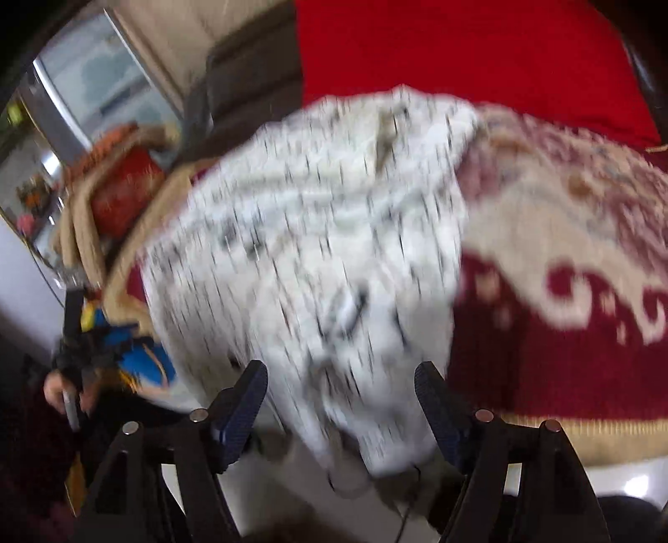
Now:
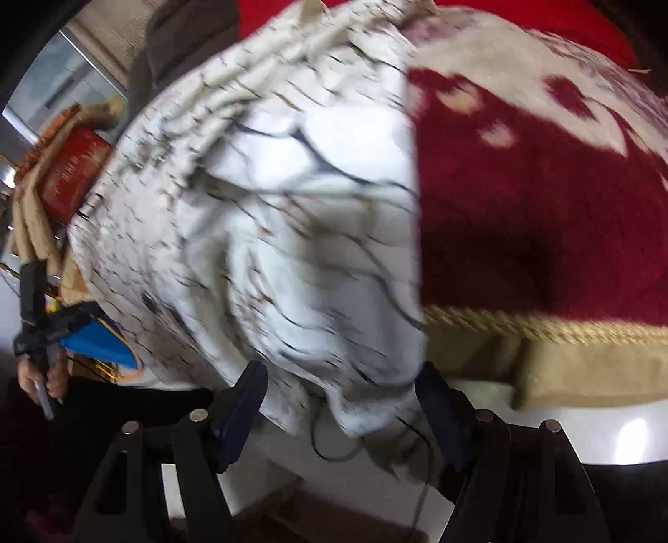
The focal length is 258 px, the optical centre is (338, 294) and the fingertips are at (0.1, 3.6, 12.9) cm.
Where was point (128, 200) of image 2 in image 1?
[217, 270]
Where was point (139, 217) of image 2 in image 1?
[234, 294]
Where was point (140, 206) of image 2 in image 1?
[235, 285]
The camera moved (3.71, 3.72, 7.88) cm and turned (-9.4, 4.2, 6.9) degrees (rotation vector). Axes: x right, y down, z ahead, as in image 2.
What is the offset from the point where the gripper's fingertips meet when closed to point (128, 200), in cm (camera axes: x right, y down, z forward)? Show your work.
In image 1: (217, 270)
Lens distortion: too large to triangulate
Estimated depth ≈ 16.6 cm
Right of the camera ≈ -19.4 cm
Down from the camera ≈ -8.7 cm
Offset = (right, down, depth) − fingertips = (-19.4, -8.7, 16.6) − (0.1, 3.6, 12.9) = (-19.5, -12.3, 3.7) cm
Is that point where the fingertips would close? no
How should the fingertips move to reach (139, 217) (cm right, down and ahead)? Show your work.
In image 1: (234, 294)
Lens distortion: too large to triangulate
Estimated depth ≈ 15.4 cm
Right of the camera ≈ -15.9 cm
Down from the camera ≈ -6.2 cm
Offset = (right, down, depth) − fingertips = (-15.9, -6.2, 15.4) − (0.1, 3.6, 12.9) = (-16.0, -9.8, 2.5) cm
Is that point where the fingertips would close? no
